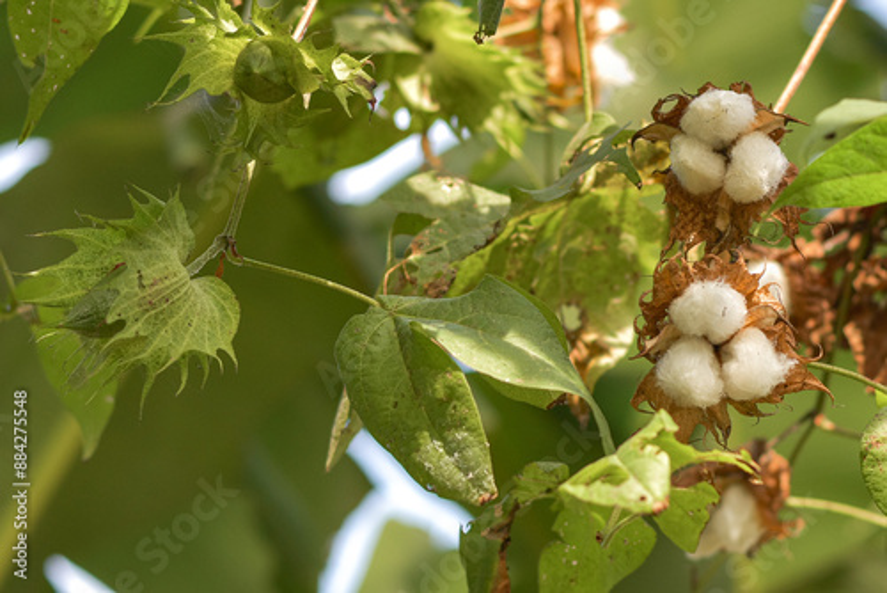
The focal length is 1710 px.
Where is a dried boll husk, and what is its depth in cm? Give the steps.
Location: (673, 334)
Edge pixels: (671, 258), (753, 416)
Size in pixels = sqrt((753 - 671)^2 + (416 - 258)^2) = 178 px
Actual size ≈ 6.1 cm
Depth = focal length * actual size / size in pixels = 1710 * 6.1 / 178 = 58.6 cm
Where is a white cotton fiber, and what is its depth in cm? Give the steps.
Location: (708, 311)
Edge pixels: (669, 309), (747, 311)
Size in pixels = sqrt((747 - 669)^2 + (311 - 309)^2) = 78 px
Actual size ≈ 2.6 cm
Depth = focal length * actual size / size in pixels = 1710 * 2.6 / 78 = 57.0 cm
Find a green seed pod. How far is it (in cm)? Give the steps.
Location: (265, 71)
Edge pixels: (259, 39), (268, 102)
Size in pixels = sqrt((268 - 259)^2 + (102 - 39)^2) = 64 px
Actual size ≈ 2.1 cm
Depth = focal length * actual size / size in pixels = 1710 * 2.1 / 64 = 56.1 cm
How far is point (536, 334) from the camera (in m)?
0.558
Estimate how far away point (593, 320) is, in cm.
68.8
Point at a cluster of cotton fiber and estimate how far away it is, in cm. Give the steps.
Location: (717, 350)
Edge pixels: (682, 293), (749, 400)
Size in pixels = sqrt((749 - 682)^2 + (400 - 293)^2) = 126 px
Actual size ≈ 4.2 cm
Depth = focal length * actual size / size in pixels = 1710 * 4.2 / 126 = 57.0 cm
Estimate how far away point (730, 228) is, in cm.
60.3
